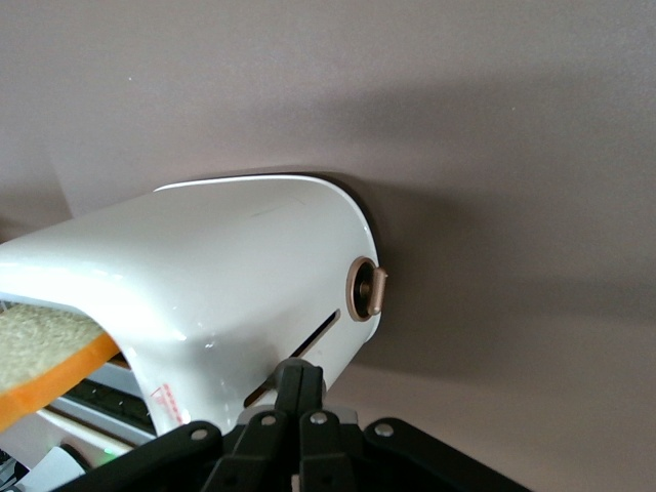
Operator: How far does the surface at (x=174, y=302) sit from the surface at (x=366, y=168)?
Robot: 15.3 cm
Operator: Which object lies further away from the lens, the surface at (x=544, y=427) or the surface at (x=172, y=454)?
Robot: the surface at (x=544, y=427)
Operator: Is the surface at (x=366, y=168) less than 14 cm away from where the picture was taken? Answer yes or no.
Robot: no
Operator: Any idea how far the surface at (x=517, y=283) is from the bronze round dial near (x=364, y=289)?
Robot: 9.3 cm
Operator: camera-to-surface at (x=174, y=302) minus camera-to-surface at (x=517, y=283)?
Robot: -8.5 cm
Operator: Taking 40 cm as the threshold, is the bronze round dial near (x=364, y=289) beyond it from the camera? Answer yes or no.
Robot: no
